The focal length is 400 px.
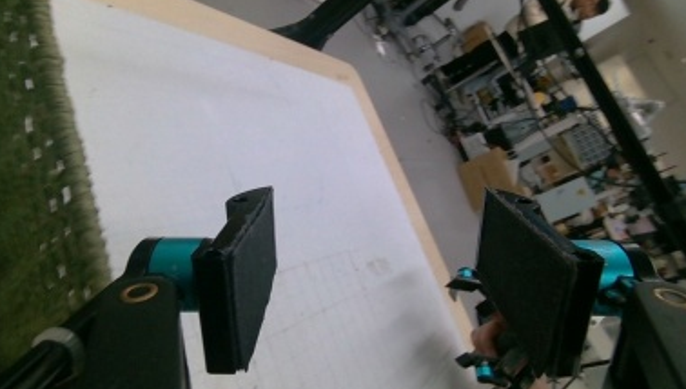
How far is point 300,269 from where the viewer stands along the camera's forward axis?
38.2 cm

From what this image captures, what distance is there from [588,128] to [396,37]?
2.220m

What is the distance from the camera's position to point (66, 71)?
0.918 ft

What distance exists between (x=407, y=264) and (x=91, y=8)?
1.503ft

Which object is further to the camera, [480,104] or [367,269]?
[480,104]

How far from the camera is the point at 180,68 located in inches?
14.65

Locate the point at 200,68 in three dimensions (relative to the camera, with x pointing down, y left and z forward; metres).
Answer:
(-0.126, 0.143, 0.393)

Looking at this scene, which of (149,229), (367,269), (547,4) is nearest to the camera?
(149,229)

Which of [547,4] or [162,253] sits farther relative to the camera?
[547,4]

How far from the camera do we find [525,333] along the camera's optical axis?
0.267 ft

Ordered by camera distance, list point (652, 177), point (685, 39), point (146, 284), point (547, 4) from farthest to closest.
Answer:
point (685, 39)
point (547, 4)
point (652, 177)
point (146, 284)

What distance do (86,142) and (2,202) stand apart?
0.344ft

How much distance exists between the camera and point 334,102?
598 mm

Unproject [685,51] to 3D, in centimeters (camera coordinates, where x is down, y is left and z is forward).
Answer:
(-142.9, -343.2, 397.0)

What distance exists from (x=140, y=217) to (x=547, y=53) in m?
3.578

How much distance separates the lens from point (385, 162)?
2.147 ft

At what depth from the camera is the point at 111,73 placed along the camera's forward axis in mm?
309

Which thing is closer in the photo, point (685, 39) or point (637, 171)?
point (637, 171)

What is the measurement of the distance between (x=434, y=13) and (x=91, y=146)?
3.944 m

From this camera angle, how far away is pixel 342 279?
42.7 centimetres

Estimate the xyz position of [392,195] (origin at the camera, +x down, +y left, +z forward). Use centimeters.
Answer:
(0.2, -7.8, 61.8)

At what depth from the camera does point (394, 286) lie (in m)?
0.506

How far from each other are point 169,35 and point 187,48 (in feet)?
0.064
